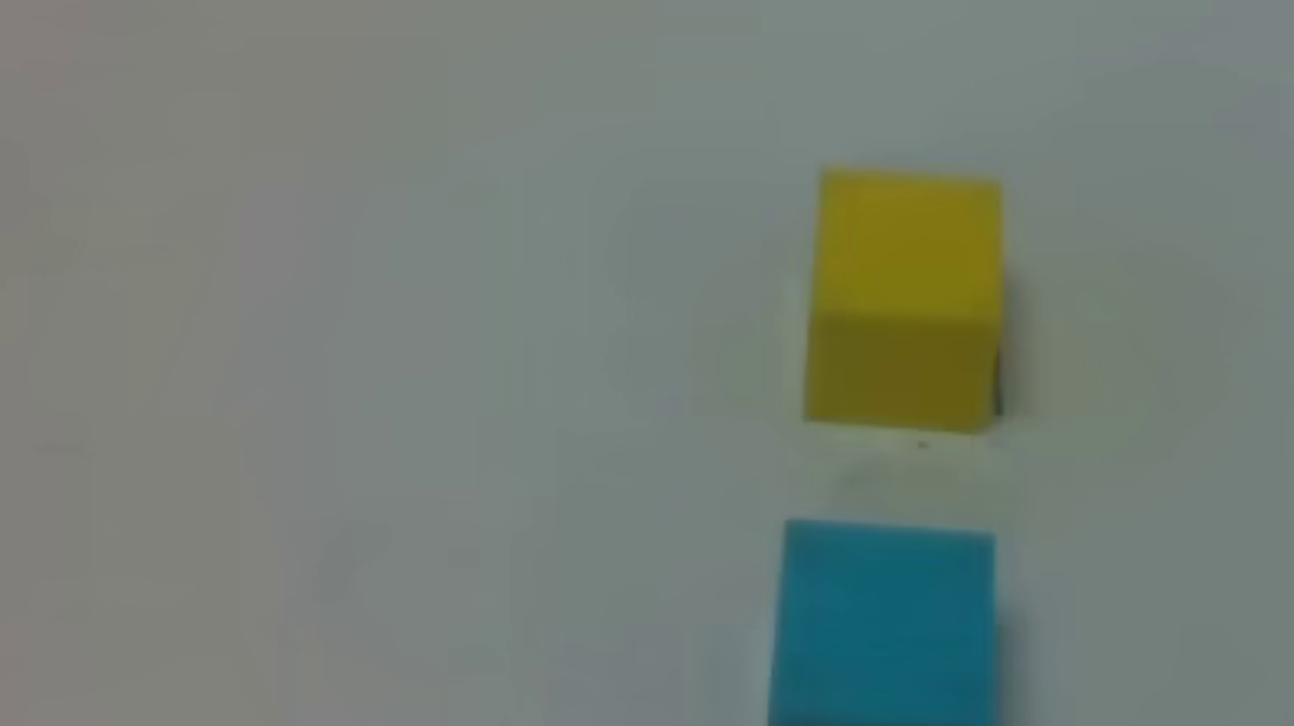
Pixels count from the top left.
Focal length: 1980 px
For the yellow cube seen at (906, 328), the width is 38 mm.
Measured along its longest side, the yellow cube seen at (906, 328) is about 54 mm.
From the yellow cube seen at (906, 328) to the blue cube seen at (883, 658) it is 79 mm.
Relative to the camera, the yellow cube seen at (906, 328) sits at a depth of 406 mm.
